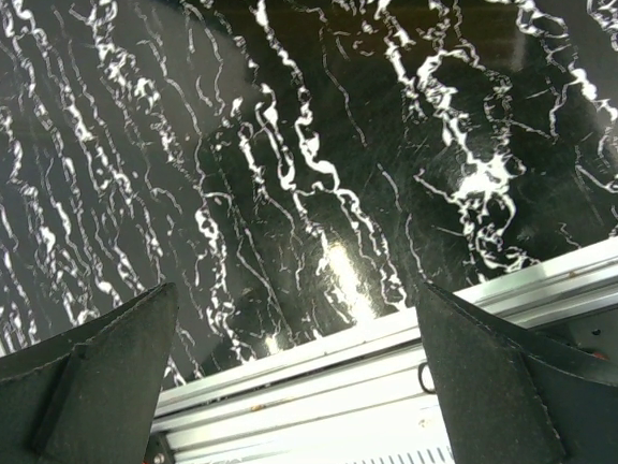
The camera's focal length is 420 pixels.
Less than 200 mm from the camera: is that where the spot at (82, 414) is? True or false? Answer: True.
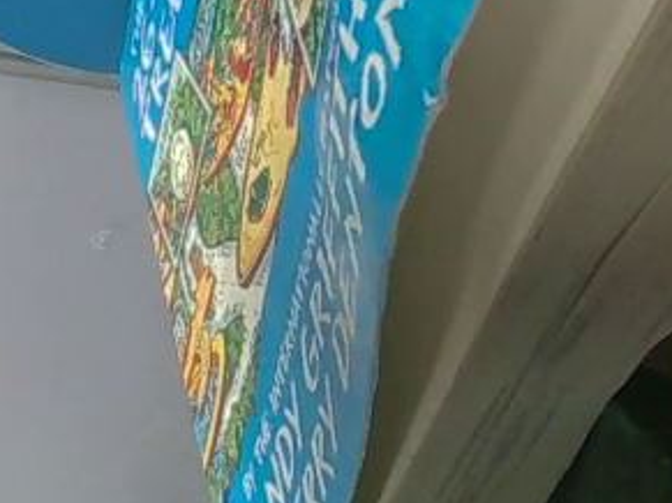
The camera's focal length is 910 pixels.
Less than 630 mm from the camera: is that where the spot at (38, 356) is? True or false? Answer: False.
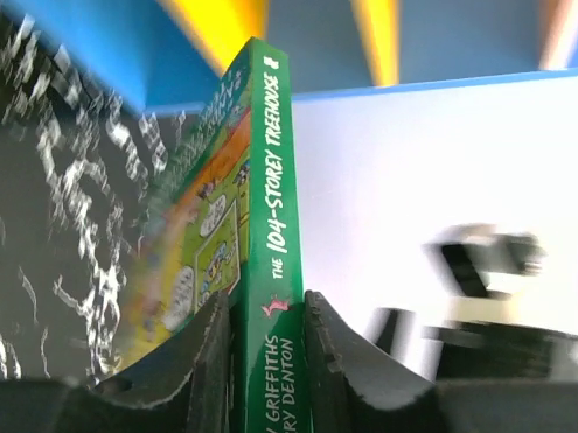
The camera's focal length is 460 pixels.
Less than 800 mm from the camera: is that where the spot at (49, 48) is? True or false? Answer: True.
